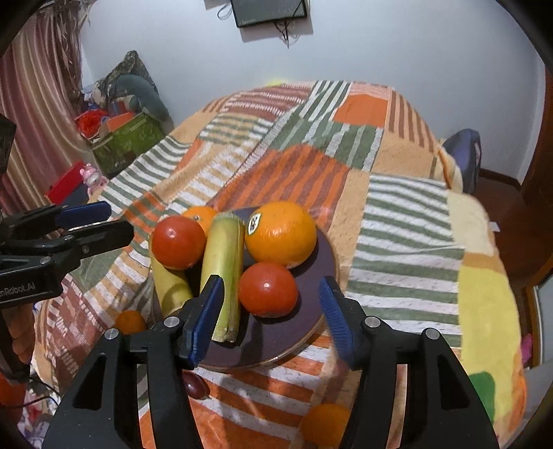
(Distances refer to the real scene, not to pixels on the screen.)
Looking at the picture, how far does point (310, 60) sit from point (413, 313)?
1.283 meters

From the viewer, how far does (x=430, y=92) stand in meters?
0.797

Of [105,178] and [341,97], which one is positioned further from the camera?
[105,178]

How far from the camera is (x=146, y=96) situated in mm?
1119

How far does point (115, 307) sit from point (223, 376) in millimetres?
167

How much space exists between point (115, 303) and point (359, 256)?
29.1 cm

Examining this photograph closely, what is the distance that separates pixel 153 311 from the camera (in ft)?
0.598

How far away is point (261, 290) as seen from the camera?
0.149 m

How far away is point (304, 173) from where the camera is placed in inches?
12.71

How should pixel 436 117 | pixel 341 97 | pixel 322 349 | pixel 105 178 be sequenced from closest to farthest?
pixel 322 349
pixel 341 97
pixel 105 178
pixel 436 117

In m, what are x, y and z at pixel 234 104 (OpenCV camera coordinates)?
(-0.092, -0.320, 0.481)

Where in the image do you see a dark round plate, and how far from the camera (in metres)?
[321, 255], 0.197 metres

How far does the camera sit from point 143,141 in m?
1.268

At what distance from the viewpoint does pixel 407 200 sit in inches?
9.25

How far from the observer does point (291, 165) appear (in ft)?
1.083

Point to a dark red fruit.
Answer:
(195, 384)

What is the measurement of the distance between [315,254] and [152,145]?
162.8 cm

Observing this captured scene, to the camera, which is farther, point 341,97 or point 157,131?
point 157,131

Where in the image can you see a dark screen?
(270, 10)

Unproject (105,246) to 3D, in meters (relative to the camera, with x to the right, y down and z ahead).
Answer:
(-0.101, 0.011, 0.103)
